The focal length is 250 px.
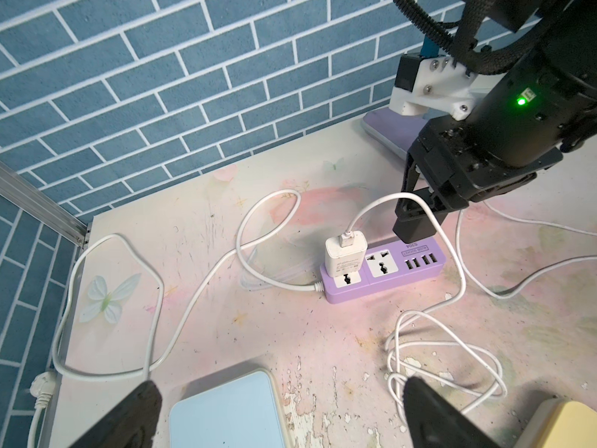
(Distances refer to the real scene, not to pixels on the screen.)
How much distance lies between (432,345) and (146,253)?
47.5cm

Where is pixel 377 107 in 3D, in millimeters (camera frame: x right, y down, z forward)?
(173, -242, 592)

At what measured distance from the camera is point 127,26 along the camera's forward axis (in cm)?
35.6

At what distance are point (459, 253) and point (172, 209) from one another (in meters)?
0.507

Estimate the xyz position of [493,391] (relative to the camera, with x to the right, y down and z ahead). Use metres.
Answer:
(0.208, 0.168, 0.275)

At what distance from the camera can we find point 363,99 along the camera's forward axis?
0.567 meters

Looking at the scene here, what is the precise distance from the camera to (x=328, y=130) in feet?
1.849

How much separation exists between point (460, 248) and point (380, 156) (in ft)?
0.687

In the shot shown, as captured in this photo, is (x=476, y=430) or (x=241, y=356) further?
(x=241, y=356)

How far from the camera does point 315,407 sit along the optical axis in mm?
287

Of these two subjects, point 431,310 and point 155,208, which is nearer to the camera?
point 431,310

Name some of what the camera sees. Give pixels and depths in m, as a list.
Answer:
- blue scale (228,414): 0.264 m
- purple power strip (379,272): 0.338 m

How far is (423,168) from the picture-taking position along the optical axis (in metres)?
0.222

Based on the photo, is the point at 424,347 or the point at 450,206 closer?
the point at 450,206

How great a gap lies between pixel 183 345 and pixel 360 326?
0.820ft

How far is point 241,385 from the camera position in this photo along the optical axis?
27.8 cm

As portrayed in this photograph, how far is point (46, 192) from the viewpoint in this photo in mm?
462

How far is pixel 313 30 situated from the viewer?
0.447 meters
